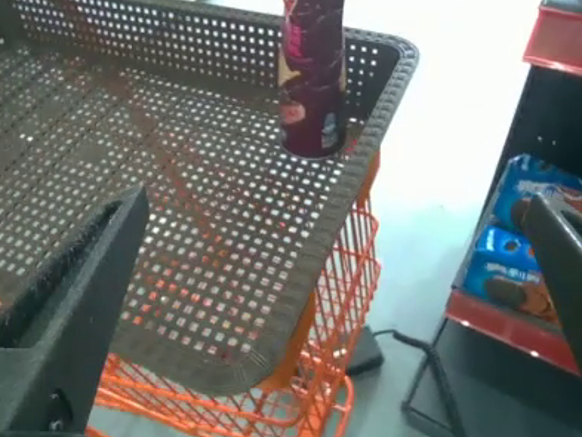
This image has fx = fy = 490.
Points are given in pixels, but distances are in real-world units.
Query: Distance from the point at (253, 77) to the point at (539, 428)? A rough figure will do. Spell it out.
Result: eighty-two centimetres
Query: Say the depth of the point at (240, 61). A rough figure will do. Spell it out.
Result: fifty-three centimetres
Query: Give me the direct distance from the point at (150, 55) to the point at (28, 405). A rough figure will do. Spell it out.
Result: fifty-five centimetres
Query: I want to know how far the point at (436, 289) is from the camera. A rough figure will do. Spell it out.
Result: one hundred thirteen centimetres
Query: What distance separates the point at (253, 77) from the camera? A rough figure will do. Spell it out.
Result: fifty-three centimetres
